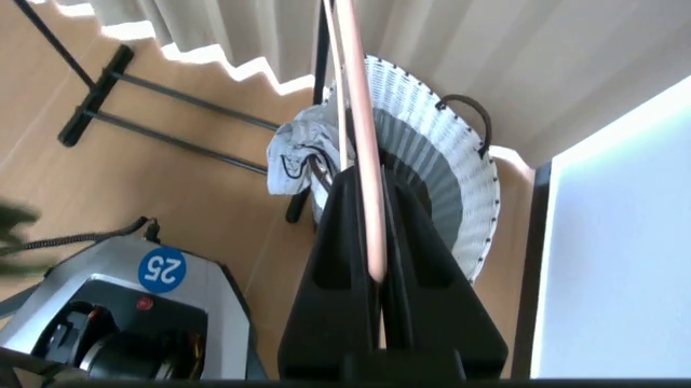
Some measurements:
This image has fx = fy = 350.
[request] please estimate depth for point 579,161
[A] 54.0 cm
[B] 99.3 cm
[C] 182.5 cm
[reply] [B]
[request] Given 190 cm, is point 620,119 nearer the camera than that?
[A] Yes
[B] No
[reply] [A]
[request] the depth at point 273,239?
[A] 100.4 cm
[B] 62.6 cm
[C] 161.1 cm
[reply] [A]
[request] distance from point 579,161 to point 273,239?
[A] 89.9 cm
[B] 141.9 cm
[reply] [A]
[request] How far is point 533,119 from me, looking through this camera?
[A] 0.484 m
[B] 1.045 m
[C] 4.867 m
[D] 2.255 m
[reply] [B]
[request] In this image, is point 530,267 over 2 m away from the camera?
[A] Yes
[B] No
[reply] [B]
